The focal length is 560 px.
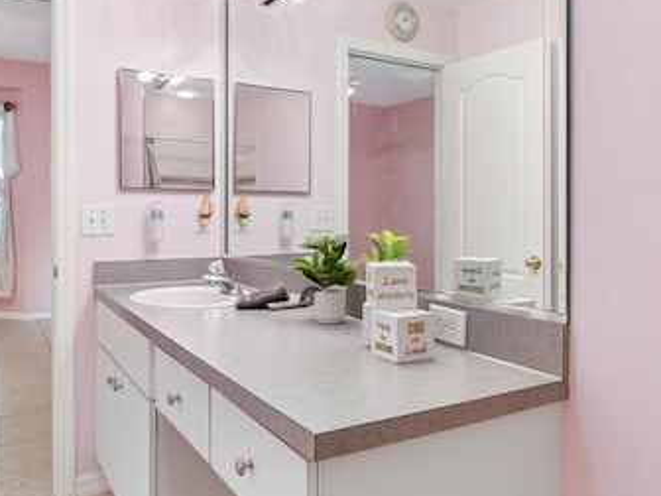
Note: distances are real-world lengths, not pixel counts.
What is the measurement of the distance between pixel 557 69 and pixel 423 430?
0.72 metres

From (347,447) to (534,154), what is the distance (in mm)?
698

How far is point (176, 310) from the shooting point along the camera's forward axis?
69.3 inches

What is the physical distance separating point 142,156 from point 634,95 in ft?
6.24

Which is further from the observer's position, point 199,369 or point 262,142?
point 262,142

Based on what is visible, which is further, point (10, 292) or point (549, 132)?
point (10, 292)

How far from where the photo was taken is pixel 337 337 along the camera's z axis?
4.65ft

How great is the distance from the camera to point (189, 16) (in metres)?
2.39

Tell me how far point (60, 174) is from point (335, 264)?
1.26 metres

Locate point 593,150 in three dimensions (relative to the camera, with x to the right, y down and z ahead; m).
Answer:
(0.49, -0.18, 1.03)

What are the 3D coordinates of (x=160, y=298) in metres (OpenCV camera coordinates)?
(-0.61, 0.17, 2.06)

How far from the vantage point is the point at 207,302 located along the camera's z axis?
2.06 m

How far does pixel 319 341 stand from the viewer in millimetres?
1371

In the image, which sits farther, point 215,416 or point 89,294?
point 89,294

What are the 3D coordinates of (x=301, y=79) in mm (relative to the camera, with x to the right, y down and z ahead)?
(-103, -620, 2017)

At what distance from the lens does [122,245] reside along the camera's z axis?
233cm

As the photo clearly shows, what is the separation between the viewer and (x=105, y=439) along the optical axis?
6.82 ft

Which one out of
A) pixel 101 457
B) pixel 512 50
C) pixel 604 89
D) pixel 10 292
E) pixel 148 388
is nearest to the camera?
pixel 604 89

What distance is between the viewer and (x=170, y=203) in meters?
2.40

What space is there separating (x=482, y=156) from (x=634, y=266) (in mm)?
440

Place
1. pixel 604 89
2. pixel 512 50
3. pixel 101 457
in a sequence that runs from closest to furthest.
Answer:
1. pixel 604 89
2. pixel 512 50
3. pixel 101 457

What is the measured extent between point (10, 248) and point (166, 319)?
4.68 metres

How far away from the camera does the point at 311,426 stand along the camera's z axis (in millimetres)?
844
